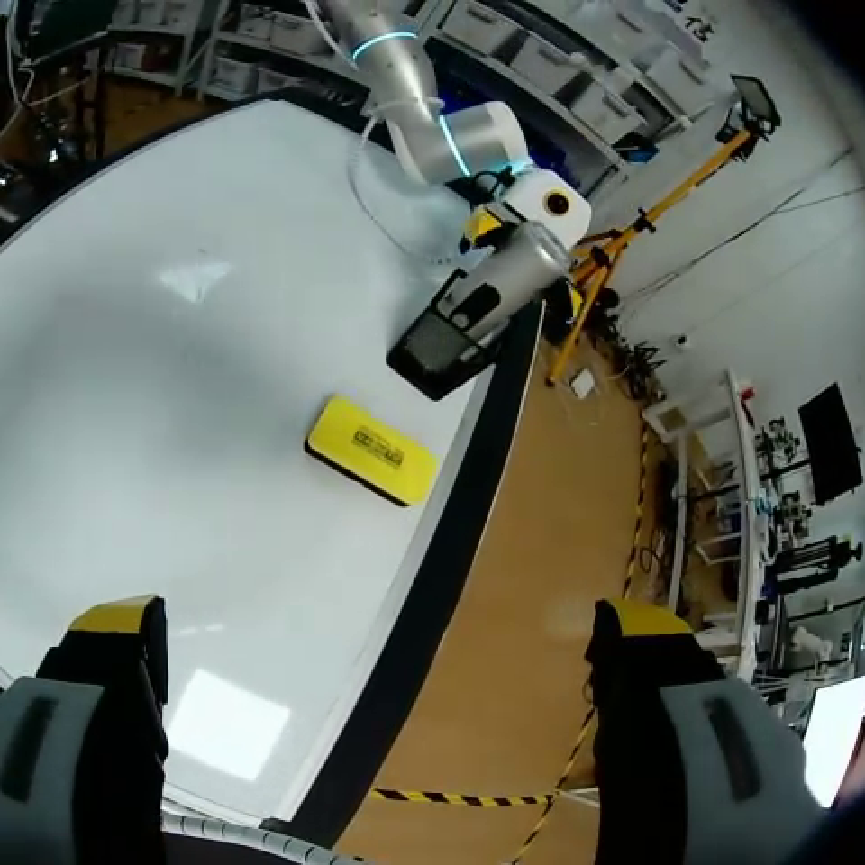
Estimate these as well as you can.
width of the yellow eraser @ (x=348, y=440)? A rough figure will do. 5cm
The yellow eraser @ (x=348, y=440) — how long is it? A rough figure will do. 11cm
